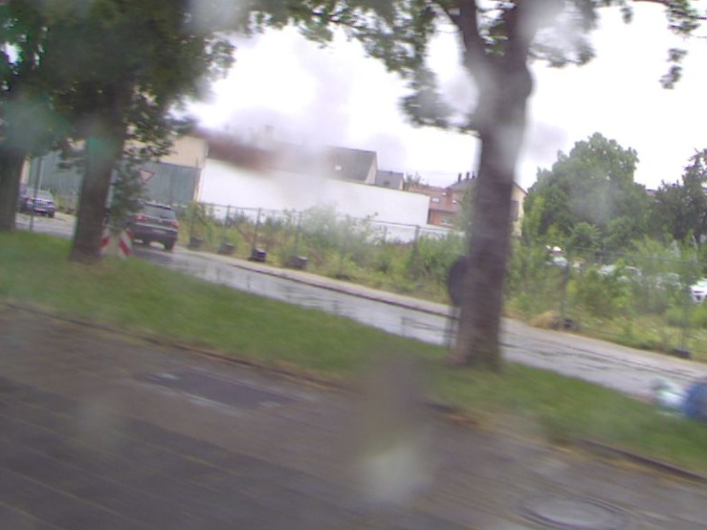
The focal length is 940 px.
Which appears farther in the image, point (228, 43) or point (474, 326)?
point (228, 43)

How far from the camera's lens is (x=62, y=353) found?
8137 millimetres

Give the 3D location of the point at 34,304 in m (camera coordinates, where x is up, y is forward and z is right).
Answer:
(-0.39, 10.45, -3.31)

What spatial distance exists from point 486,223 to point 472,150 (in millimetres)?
704

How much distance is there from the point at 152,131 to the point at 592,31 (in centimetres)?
765

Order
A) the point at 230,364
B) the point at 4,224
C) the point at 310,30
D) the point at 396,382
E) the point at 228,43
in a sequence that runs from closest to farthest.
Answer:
the point at 396,382, the point at 230,364, the point at 228,43, the point at 310,30, the point at 4,224

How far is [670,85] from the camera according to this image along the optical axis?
13131 millimetres

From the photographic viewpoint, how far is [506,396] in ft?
24.7

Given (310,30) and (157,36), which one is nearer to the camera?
(157,36)

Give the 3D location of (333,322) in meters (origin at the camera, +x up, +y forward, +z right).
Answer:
(-0.81, 13.99, -0.26)

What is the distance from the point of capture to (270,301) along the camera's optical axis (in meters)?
15.7

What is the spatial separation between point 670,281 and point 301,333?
36927 mm

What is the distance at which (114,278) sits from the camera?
48.7 ft

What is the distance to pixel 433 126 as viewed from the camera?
8.99m

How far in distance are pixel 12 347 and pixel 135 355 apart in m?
0.96

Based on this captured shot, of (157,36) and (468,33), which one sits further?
(157,36)

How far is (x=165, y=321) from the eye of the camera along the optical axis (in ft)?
34.2

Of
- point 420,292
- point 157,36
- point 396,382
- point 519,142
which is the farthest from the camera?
point 420,292

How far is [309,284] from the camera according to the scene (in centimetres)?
2800

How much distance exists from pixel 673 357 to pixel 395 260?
3676cm

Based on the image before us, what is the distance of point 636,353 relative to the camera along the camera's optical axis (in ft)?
62.0

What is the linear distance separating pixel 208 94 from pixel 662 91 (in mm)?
6775

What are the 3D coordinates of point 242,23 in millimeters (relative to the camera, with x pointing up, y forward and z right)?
(4208, 17303, -1966)
